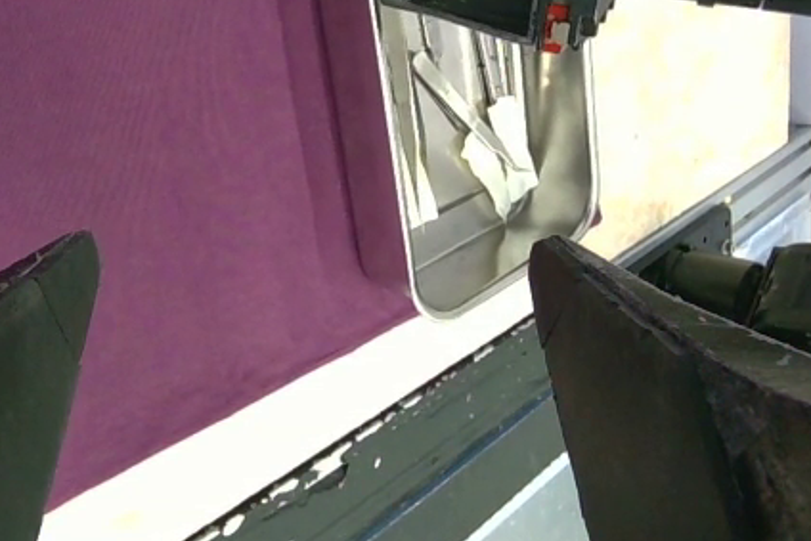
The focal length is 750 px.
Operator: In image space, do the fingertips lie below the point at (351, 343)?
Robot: No.
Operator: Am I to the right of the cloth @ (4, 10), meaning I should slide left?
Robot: yes
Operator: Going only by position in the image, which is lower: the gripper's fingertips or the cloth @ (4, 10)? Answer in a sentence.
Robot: In the image, the gripper's fingertips appear lower than the cloth @ (4, 10).
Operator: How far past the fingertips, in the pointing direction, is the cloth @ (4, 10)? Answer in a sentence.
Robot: Moving straight along its axis, the tool tip reaches the level of the cloth @ (4, 10) after 0.129 m.
